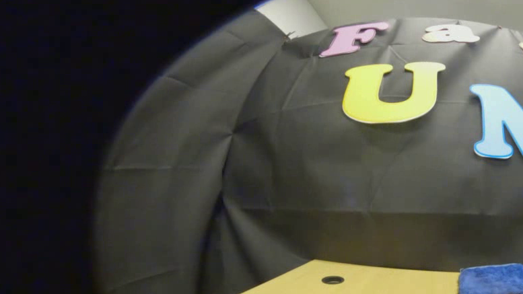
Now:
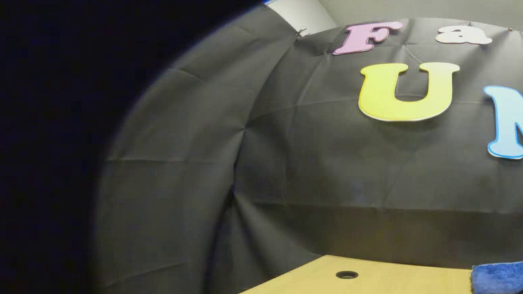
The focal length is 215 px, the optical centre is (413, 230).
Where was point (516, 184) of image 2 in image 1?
[504, 184]
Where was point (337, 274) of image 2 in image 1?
[323, 279]
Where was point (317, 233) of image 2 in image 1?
[304, 238]
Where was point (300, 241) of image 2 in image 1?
[288, 246]
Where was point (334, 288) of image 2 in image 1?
[322, 293]
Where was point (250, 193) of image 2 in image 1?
[238, 199]
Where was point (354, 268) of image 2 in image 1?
[340, 273]
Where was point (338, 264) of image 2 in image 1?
[325, 269]
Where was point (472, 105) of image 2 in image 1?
[458, 104]
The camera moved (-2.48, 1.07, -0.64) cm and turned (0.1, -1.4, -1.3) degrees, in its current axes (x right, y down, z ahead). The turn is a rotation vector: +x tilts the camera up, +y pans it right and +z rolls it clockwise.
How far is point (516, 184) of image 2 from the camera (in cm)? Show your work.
Match in image 1: (504, 184)
Lens distortion: too large to triangulate
Depth ≈ 58.4 cm
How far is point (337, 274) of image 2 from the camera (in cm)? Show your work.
Match in image 1: (323, 279)
Lens distortion: too large to triangulate
Depth ≈ 51.3 cm
